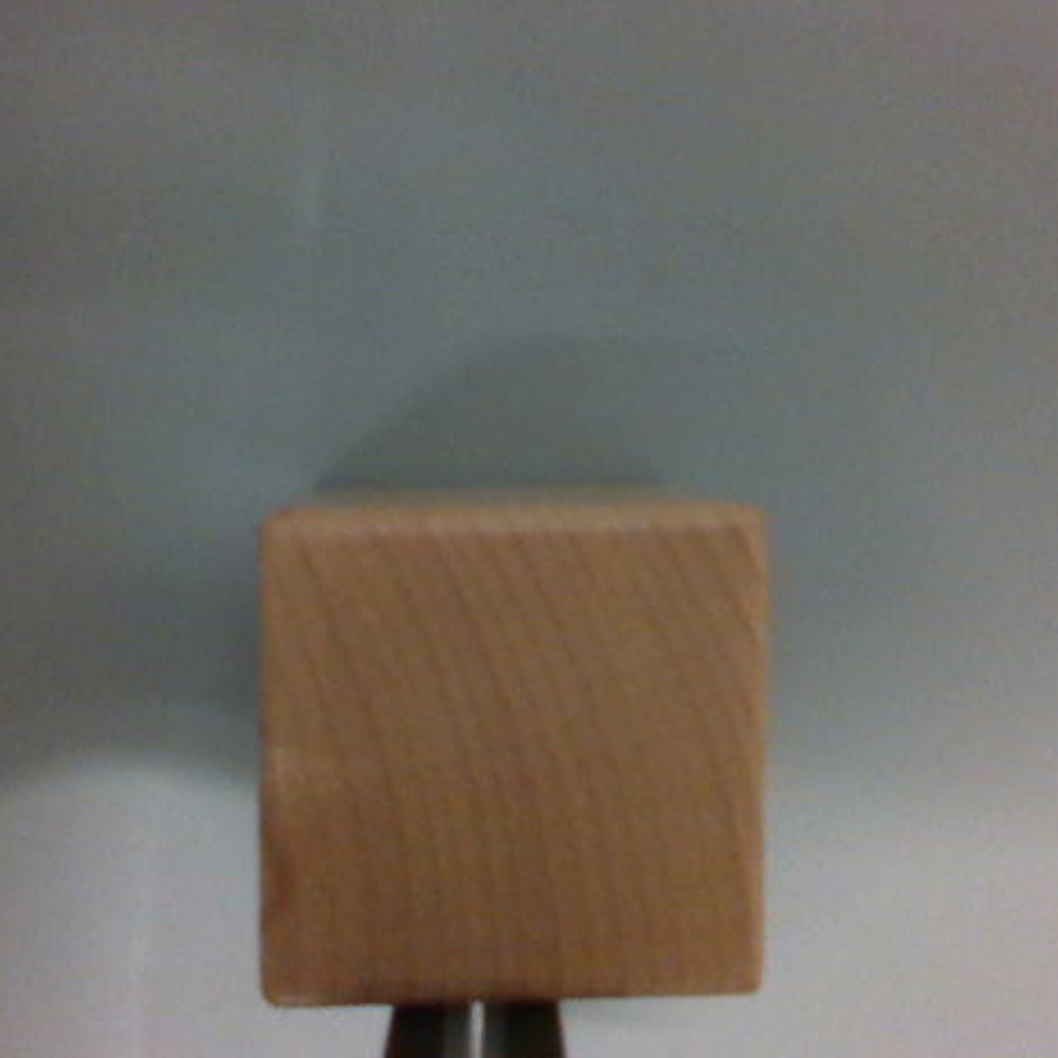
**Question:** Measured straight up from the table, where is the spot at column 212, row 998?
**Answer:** 0.0 inches

